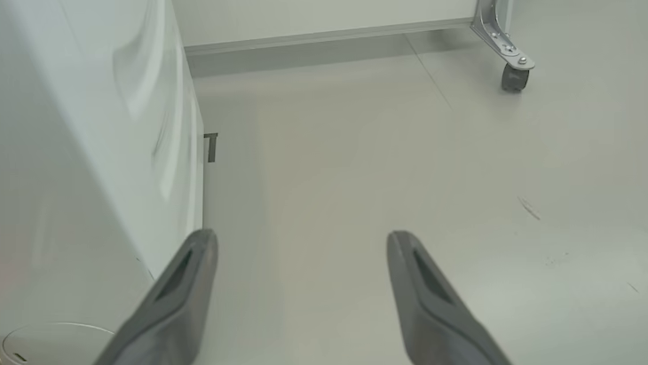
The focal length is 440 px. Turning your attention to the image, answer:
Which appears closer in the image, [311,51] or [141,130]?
[141,130]

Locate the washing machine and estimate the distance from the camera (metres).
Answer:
[9,88], 0.181 metres

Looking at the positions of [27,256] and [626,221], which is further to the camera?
[626,221]

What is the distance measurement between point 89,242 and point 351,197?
36.2cm

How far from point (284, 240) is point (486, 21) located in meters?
0.572

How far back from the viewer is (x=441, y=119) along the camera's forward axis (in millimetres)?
694

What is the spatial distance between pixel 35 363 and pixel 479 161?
55.6 centimetres

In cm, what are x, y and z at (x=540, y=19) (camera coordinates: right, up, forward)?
(43.7, 33.2, 94.9)

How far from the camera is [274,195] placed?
571 millimetres

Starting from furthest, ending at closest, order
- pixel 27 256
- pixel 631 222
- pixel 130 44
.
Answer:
pixel 631 222 → pixel 130 44 → pixel 27 256

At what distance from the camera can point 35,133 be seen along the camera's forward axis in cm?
19.8

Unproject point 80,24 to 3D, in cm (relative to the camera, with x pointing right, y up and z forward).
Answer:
(-13.1, 8.5, 22.6)

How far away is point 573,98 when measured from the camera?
72.8cm

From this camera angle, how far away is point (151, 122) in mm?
341

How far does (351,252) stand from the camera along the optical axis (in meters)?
0.499

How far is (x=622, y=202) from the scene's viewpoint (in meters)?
0.554

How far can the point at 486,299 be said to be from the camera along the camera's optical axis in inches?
17.92

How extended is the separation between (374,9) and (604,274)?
0.529 meters
